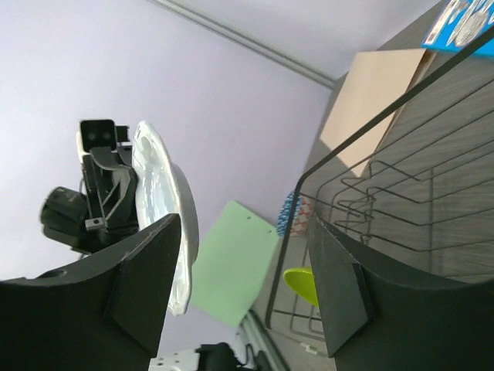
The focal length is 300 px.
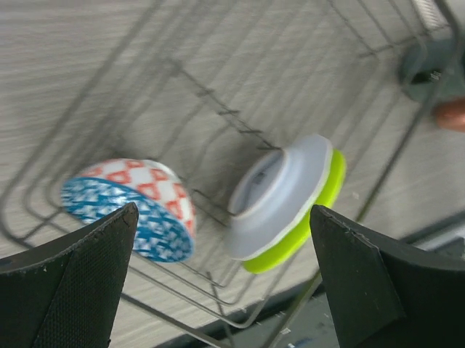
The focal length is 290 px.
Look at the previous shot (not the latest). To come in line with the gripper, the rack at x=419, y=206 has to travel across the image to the left.
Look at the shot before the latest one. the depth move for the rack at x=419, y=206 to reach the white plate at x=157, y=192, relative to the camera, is closer
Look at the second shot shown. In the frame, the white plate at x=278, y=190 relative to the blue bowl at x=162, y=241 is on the right.
